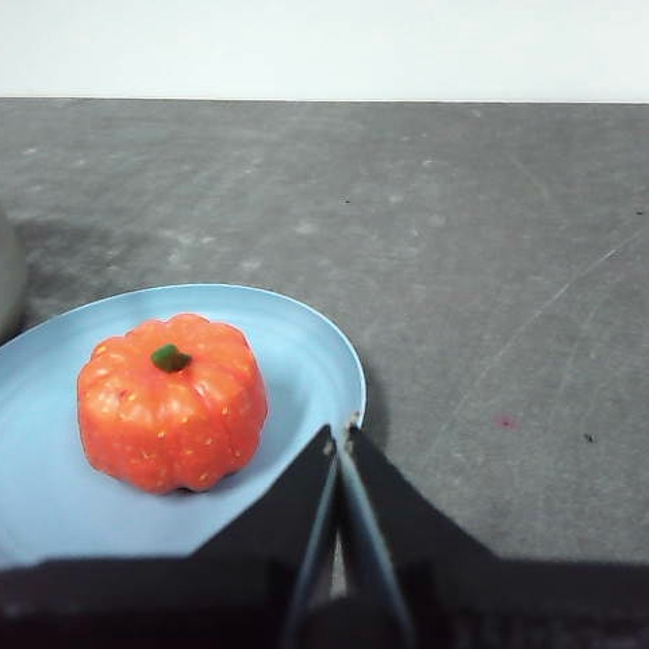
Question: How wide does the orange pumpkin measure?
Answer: Approximately 7.5 cm.

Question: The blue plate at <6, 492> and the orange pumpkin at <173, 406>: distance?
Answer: Approximately 9.8 cm.

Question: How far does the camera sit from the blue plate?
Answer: Approximately 26.9 cm.

